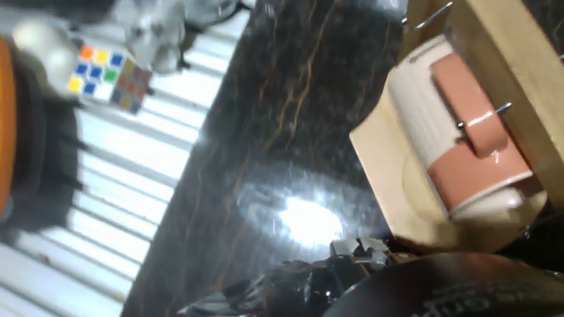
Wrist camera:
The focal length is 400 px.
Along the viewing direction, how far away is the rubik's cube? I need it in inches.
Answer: about 16.5 in
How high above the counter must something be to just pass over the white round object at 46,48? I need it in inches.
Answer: about 2.7 in
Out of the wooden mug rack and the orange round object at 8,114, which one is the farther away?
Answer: the orange round object
